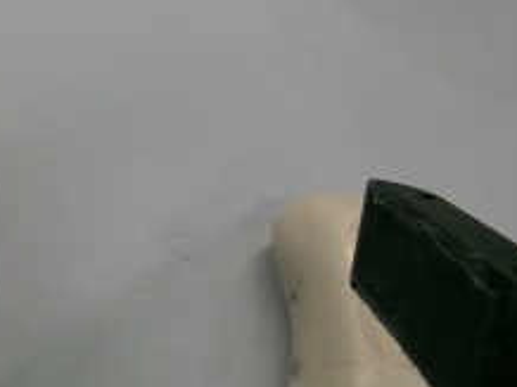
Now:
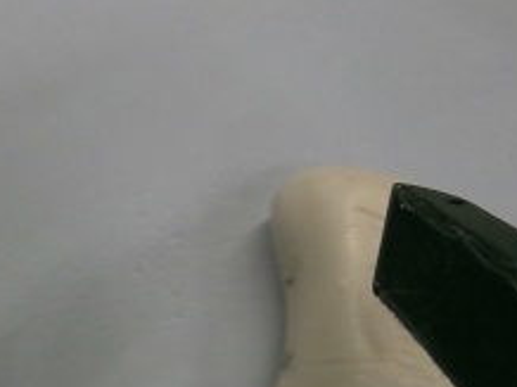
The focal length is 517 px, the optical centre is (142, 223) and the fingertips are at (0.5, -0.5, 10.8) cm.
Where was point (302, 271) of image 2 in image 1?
[304, 286]
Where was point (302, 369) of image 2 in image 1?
[311, 372]
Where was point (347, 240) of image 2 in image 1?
[345, 255]
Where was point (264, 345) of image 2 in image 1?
[272, 358]
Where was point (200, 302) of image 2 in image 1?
[210, 320]
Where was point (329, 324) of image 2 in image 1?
[334, 330]
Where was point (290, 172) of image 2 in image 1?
[287, 201]
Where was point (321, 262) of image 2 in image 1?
[321, 275]
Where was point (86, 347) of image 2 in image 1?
[105, 363]
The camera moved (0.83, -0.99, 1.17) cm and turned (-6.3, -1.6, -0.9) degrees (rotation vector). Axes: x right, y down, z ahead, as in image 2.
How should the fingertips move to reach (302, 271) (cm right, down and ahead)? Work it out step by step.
Same point in image 1: (304, 286)
Lens distortion: small
Corrected for the turn = (304, 286) rotated by (6.3, 1.6, 0.9) degrees = (318, 232)
Disparity in y = 232 - 271 = -39 px
Pixels from centre = 232 - 223 = 9 px
Depth = (focal length * move down - pixels from centre * move ahead) / disparity = (517 * (-0.99) - 9 * 1.17) / (-39) = (-511.83 - 10.53) / (-39) = -522.36 / (-39) = 13.4 cm
Right of the camera = (x - centre x) * depth / focal length = (302 - 142) * 13.4 / 517 = 4.1 cm
Down from the camera = (y - centre y) * depth / focal length = (271 - 223) * 13.4 / 517 = 1.2 cm
From the fingertips = (right, down, depth) - fingertips = (4.1, 1.2, 13.4) - (0.5, -0.5, 10.8) = (3.6, 1.7, 2.6) cm
Between the fingers? no
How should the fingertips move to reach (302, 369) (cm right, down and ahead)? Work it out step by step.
Same point in image 1: (311, 372)
Lens distortion: small
Corrected for the turn = (311, 372) rotated by (6.3, 1.6, 0.9) degrees = (321, 316)
Disparity in y = 316 - 369 = -53 px
Pixels from centre = 316 - 223 = 93 px
Depth = (focal length * move down - pixels from centre * move ahead) / disparity = (517 * (-0.99) - 93 * 1.17) / (-53) = (-511.83 - 108.81) / (-53) = -620.64 / (-53) = 11.7 cm
Right of the camera = (x - centre x) * depth / focal length = (302 - 142) * 11.7 / 517 = 3.6 cm
Down from the camera = (y - centre y) * depth / focal length = (369 - 223) * 11.7 / 517 = 3.3 cm
From the fingertips = (right, down, depth) - fingertips = (3.6, 3.3, 11.7) - (0.5, -0.5, 10.8) = (3.1, 3.8, 0.9) cm
Between the fingers? no
